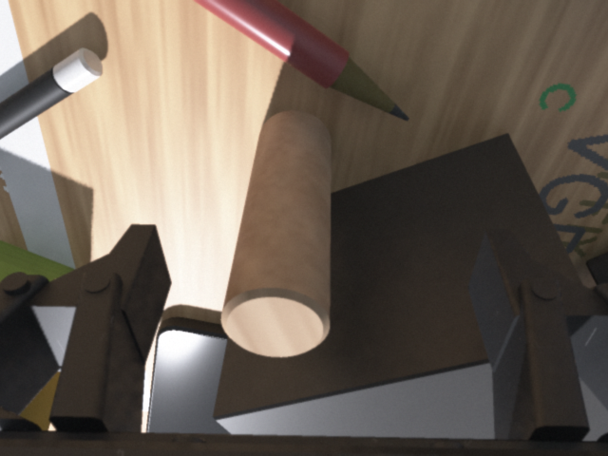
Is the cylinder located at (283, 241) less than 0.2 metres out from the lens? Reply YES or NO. YES
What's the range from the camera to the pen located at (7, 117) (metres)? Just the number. 0.166
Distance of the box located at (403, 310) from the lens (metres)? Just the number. 0.137
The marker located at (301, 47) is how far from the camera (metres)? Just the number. 0.143
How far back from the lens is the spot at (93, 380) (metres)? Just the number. 0.078
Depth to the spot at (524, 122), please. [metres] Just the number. 0.169
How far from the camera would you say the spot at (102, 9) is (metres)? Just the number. 0.151
